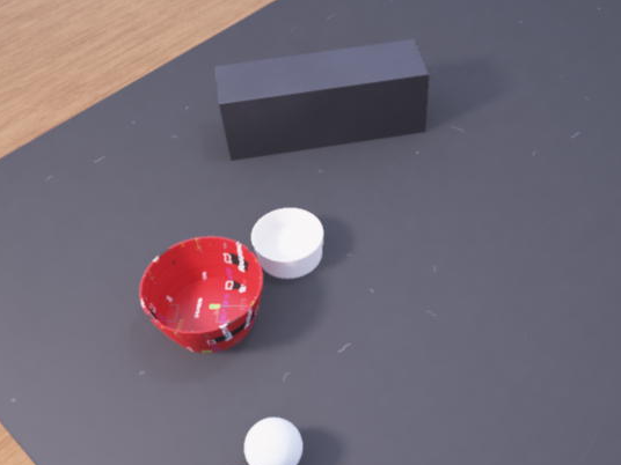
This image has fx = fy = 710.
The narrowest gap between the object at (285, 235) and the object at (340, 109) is 0.110 meters.
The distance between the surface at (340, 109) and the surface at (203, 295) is 0.245 meters.
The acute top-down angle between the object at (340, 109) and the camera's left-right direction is 8°.
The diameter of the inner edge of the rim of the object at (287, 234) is 0.063 meters.
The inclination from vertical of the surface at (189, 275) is 19°.
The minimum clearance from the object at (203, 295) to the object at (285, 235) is 0.018 meters.
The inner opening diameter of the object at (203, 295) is 0.100 meters.
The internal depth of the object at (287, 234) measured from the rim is 0.023 meters.
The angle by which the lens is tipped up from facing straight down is 42°.
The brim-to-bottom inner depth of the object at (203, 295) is 0.042 meters.
